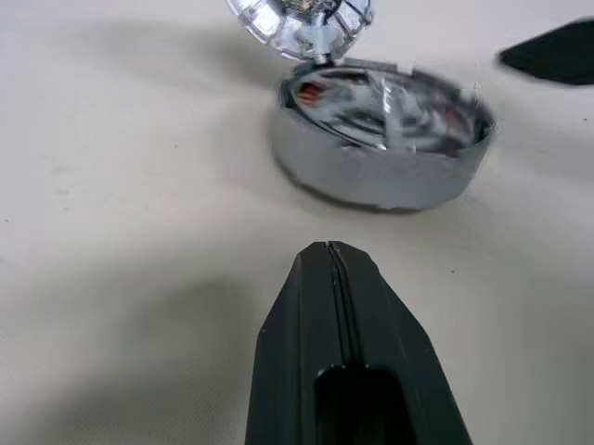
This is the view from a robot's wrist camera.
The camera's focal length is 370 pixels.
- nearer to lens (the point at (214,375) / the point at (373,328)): the point at (373,328)
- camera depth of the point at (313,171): 13.3 cm
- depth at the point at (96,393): 9.3 cm
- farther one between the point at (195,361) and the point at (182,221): the point at (182,221)
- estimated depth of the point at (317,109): 14.9 cm
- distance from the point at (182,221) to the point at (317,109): 7.0 cm
